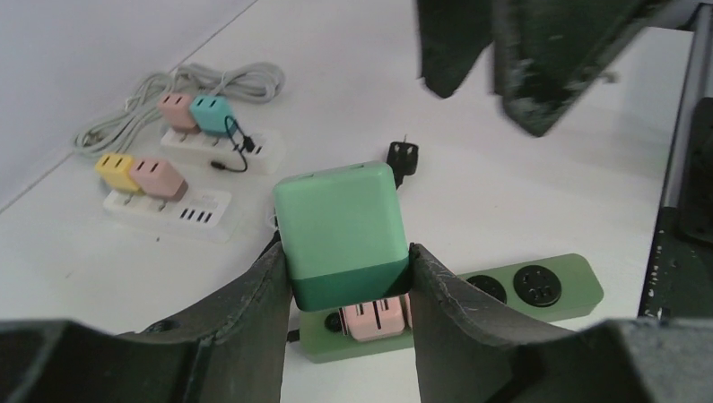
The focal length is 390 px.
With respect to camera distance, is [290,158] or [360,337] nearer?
[360,337]

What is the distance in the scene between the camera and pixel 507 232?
1.245 feet

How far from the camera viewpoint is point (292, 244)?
12.6cm

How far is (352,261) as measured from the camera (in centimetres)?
12.7

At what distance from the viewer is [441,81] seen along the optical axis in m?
0.17

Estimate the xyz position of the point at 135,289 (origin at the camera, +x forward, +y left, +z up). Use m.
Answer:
(0.399, 0.231, -0.093)

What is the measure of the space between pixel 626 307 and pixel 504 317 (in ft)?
1.05

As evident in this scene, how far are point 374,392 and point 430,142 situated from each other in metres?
0.28

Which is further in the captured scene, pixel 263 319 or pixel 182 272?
pixel 182 272

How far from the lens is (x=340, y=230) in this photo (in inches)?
4.94

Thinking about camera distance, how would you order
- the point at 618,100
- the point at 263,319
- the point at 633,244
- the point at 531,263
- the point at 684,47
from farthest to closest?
the point at 684,47, the point at 618,100, the point at 633,244, the point at 531,263, the point at 263,319

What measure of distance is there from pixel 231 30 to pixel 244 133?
33.3cm

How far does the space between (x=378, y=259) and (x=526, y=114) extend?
0.211 feet

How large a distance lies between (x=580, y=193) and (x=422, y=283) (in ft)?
1.16

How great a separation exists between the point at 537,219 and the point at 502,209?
3.5cm

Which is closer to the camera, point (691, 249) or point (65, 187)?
point (691, 249)

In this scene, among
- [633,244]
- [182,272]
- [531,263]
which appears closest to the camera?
[531,263]

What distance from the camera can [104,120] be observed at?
1.723 feet

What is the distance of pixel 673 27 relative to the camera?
0.57 metres

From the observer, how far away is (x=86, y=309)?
0.39 m

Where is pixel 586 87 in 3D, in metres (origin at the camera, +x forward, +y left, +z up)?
(0.082, -0.049, 0.024)

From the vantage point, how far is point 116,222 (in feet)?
1.51

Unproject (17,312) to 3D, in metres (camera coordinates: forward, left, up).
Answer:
(0.402, 0.360, -0.119)
